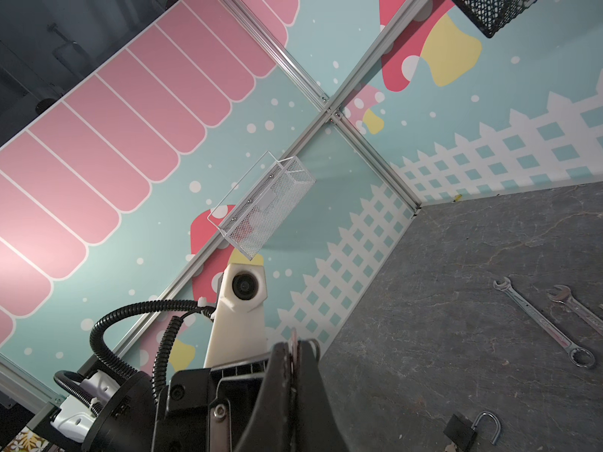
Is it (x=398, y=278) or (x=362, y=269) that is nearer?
(x=398, y=278)

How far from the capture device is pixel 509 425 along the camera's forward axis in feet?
1.07

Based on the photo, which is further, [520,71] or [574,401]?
[520,71]

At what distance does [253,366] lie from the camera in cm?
13.2

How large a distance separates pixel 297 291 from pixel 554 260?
563mm

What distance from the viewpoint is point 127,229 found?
64.8 centimetres

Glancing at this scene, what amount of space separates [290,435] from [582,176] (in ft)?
2.26

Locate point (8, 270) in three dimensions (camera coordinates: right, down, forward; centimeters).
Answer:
(-68.7, 9.7, 57.4)

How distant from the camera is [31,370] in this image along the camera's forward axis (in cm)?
58.1

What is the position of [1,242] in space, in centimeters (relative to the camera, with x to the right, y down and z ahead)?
(-70.3, 3.7, 57.2)

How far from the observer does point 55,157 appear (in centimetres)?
60.8

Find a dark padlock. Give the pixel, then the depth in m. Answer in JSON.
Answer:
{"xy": [461, 430], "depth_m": 0.352}

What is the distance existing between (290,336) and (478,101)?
71.2cm

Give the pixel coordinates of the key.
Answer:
(293, 339)

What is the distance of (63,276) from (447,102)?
0.98 meters

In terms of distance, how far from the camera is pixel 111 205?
0.64 meters

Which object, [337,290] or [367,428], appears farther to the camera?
[337,290]

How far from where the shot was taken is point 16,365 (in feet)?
1.88

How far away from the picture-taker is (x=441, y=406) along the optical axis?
400 millimetres
